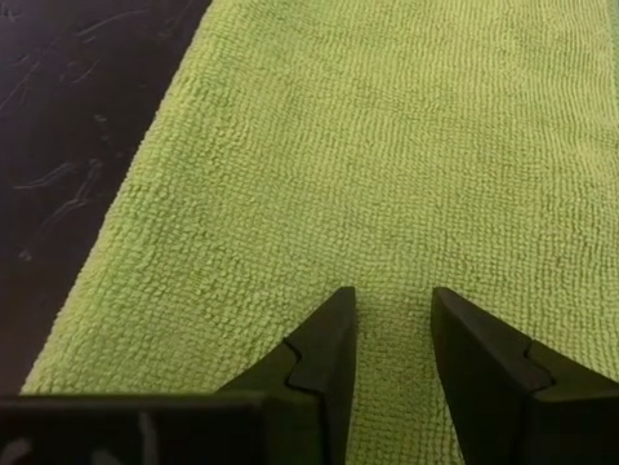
Query: For the fingers to point straight at the green cloth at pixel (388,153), how much horizontal and vertical travel is needed (meters)? A rough figure will do.
Result: Left: 0.00 metres; up: 0.03 metres
Query: Tool tip moves 0.09 metres along its heading. Still short of the green cloth afterwards? Return a boolean.
Result: False
